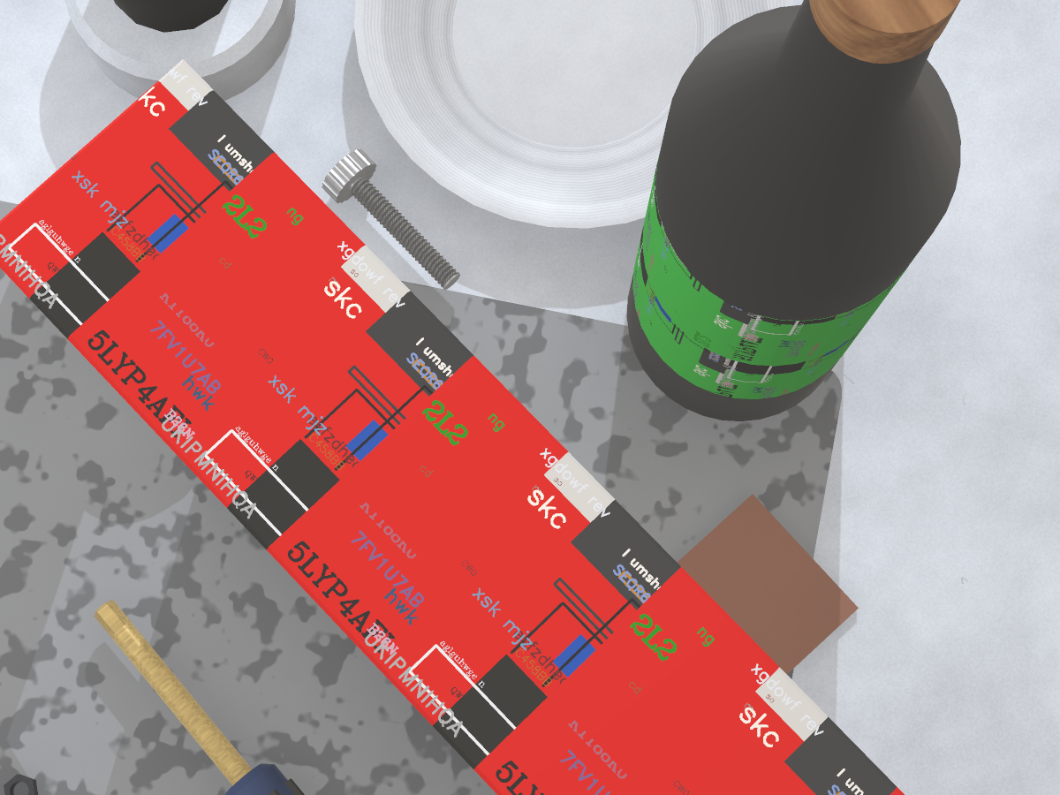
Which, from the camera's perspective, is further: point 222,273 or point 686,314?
point 686,314

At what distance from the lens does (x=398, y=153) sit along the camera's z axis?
0.709 metres

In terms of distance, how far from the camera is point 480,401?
39.5cm

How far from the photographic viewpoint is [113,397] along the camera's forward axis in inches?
27.20

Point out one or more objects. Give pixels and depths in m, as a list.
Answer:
- bolt [359, 186]: 0.693 m

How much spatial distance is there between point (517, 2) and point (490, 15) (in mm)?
11

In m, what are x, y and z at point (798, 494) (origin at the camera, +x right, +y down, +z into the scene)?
(0.092, 0.033, 0.686)

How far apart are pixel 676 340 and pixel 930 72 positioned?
14.7 centimetres

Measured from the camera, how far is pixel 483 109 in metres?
0.708

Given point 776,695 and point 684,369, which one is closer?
point 776,695

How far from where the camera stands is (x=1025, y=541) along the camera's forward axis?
683mm

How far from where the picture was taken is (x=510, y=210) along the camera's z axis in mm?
686

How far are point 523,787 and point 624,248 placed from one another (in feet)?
1.139

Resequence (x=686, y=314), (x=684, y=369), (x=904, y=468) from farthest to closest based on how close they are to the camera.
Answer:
(x=904, y=468) → (x=684, y=369) → (x=686, y=314)

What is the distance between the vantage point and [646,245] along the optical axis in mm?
595

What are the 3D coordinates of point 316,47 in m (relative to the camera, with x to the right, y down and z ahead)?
(-0.076, -0.125, 0.716)

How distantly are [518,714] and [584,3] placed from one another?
0.389 metres

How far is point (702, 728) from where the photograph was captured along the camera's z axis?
38.3 cm
